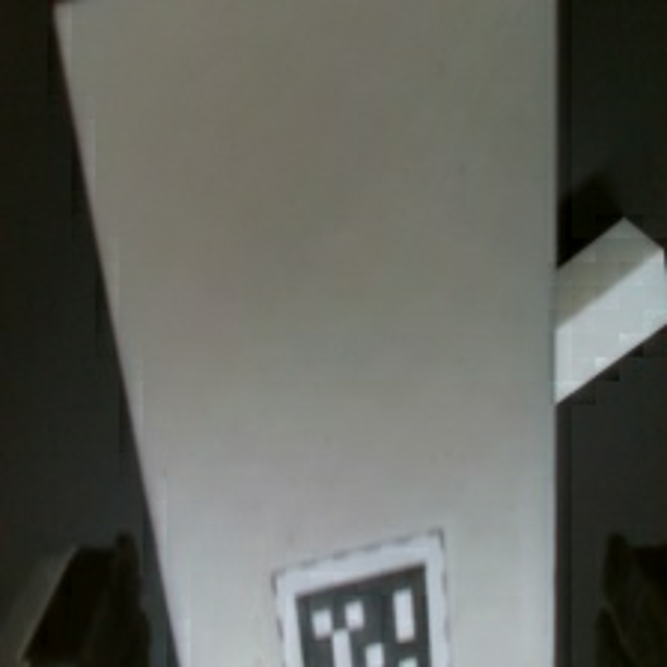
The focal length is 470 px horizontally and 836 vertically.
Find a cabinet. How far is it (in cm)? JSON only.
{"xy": [329, 299], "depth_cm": 6.0}
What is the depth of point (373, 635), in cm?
7.3
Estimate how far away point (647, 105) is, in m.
0.216
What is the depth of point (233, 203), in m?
0.058
